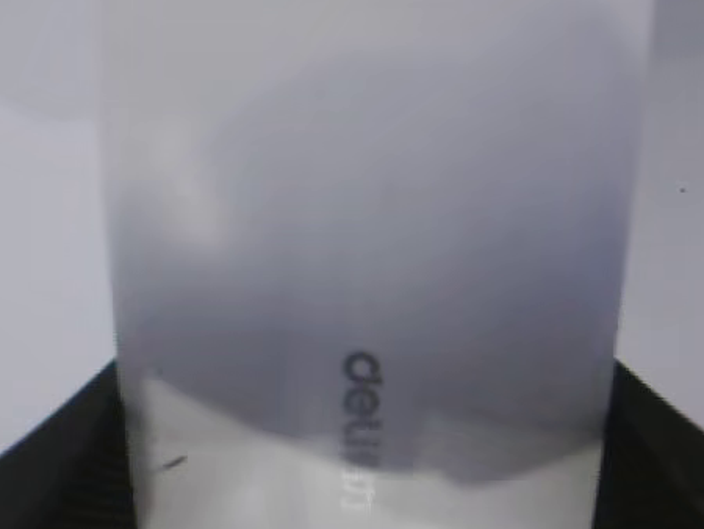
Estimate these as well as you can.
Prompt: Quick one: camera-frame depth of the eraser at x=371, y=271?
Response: 8.9 cm

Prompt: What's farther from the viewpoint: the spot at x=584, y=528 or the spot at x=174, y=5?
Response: the spot at x=584, y=528

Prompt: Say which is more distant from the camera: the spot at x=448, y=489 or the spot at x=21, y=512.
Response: the spot at x=448, y=489

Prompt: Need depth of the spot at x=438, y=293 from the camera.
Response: 9.0 cm

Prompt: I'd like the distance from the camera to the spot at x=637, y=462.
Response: 8.8 cm

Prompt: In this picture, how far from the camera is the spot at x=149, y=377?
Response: 10.1 cm

